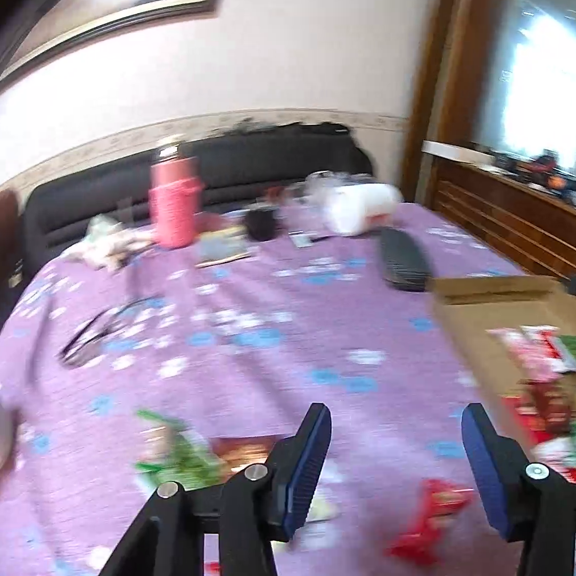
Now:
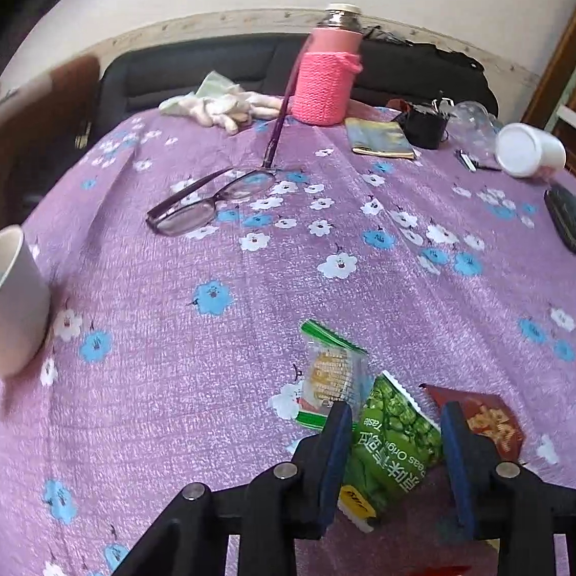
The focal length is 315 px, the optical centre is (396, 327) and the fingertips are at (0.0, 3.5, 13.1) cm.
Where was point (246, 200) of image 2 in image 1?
[122, 331]
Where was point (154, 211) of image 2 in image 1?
[65, 350]
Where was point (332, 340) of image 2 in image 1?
[158, 420]
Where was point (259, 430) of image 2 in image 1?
[129, 481]
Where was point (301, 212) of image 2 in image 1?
[154, 332]
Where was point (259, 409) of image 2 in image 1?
[127, 468]
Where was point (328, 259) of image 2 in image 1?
[167, 364]
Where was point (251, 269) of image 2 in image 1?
[122, 382]
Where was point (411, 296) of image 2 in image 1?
[217, 377]
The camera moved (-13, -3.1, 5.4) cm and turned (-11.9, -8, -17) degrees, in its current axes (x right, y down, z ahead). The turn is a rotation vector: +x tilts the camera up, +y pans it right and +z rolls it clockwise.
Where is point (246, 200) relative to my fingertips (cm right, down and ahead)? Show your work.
Same point in image 1: (122, 331)
Lens distortion: too large to triangulate
Estimated depth ≈ 22.9 cm
Right of the camera ≈ -12.6 cm
Down from the camera ≈ -10.7 cm
Offset = (right, down, depth) − fingertips = (-12.6, -10.7, 22.9) − (0.0, 3.5, 13.1) = (-12.6, -14.2, 9.8) cm
Is that point where the fingertips would close? no
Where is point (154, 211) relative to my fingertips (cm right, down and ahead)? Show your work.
Same point in image 1: (65, 350)
Lens distortion: too large to triangulate
Estimated depth ≈ 16.6 cm
Right of the camera ≈ -17.5 cm
Down from the camera ≈ -8.4 cm
Offset = (right, down, depth) − fingertips = (-17.5, -8.4, 16.6) − (0.0, 3.5, 13.1) = (-17.5, -11.9, 3.5) cm
Is that point where the fingertips would close? no
